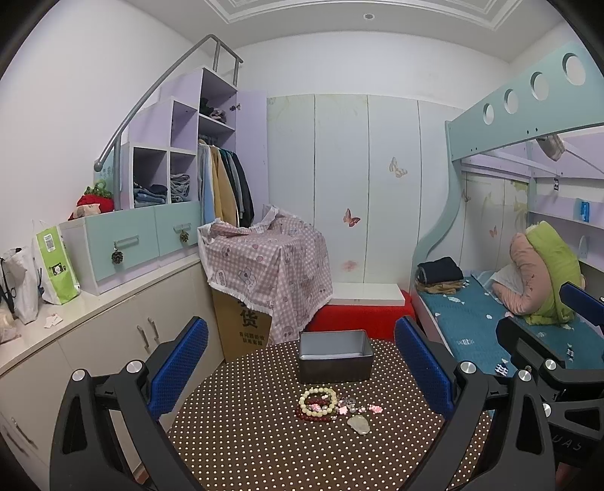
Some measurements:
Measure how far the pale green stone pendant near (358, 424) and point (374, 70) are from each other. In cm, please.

about 207 centimetres

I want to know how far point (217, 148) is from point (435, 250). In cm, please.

about 171 centimetres

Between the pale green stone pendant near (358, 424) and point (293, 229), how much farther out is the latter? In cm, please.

about 121 centimetres

